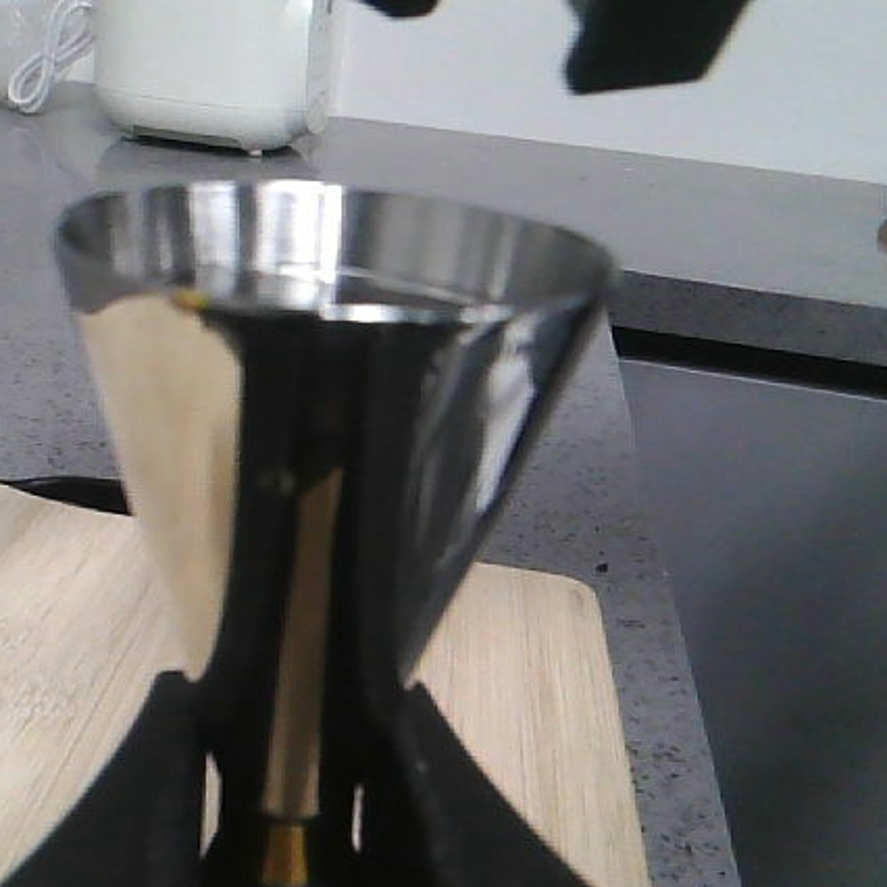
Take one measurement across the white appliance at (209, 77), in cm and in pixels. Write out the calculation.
Physical span ≈ 21.6 cm
Edge pixels: (96, 77), (330, 77)
Span in pixels = 330 − 96 = 234 px
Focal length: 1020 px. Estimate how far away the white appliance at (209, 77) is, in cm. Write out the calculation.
Distance = focal length × physical span / span in pixels = 1020 × 21.6 / 234 = 94.2 cm
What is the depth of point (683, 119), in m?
1.16
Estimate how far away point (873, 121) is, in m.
1.13
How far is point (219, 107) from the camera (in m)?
0.90
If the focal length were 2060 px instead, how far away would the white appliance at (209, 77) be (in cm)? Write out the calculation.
Distance = focal length × physical span / span in pixels = 2060 × 21.6 / 234 = 190.2 cm
